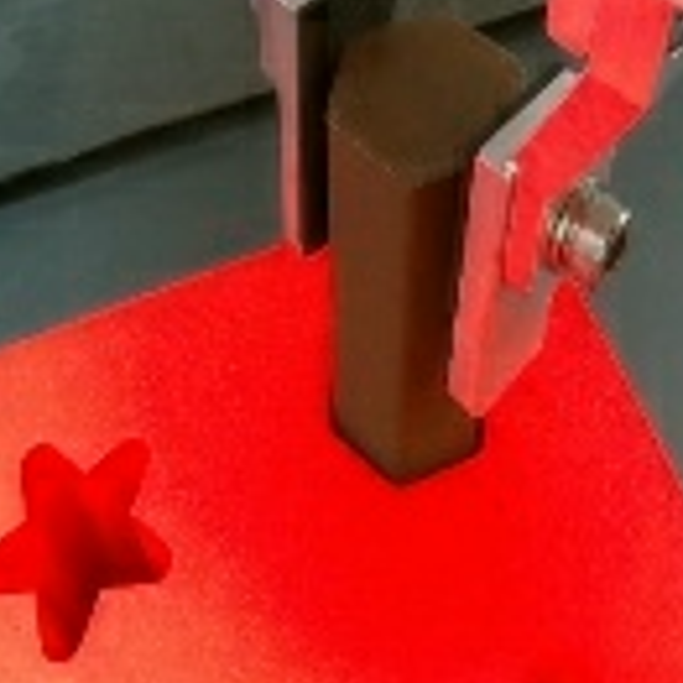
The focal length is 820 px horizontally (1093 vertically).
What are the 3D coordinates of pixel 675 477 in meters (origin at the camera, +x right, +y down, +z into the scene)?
(0.066, 0.020, 0.159)

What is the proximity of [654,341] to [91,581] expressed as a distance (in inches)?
6.44

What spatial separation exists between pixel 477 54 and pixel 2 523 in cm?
11.1

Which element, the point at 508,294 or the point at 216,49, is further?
the point at 216,49

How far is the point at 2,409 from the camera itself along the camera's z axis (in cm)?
17.4

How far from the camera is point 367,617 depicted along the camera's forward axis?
0.485 feet

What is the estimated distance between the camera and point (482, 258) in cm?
11.7

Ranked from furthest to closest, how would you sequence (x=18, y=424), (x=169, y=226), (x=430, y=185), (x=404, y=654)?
(x=169, y=226)
(x=18, y=424)
(x=404, y=654)
(x=430, y=185)

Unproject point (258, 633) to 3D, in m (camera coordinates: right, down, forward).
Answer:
(-0.015, 0.040, 0.147)

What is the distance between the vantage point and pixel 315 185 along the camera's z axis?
0.475 ft

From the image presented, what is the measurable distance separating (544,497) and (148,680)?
0.260ft

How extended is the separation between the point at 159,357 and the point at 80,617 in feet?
0.152

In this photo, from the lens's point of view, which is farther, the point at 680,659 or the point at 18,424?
the point at 18,424

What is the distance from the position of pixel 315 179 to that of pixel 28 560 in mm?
83

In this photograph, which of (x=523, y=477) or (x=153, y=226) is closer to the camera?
(x=523, y=477)

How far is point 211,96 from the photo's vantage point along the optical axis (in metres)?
0.285

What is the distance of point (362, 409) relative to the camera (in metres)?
0.157

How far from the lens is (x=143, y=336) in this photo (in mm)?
182

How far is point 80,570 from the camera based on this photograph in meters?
0.179

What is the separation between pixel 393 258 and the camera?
0.130 m

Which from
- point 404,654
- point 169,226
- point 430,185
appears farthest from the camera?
point 169,226

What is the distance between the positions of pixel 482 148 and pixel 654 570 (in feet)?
0.244

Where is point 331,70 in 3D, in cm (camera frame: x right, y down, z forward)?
(-0.2, -3.3, 13.7)
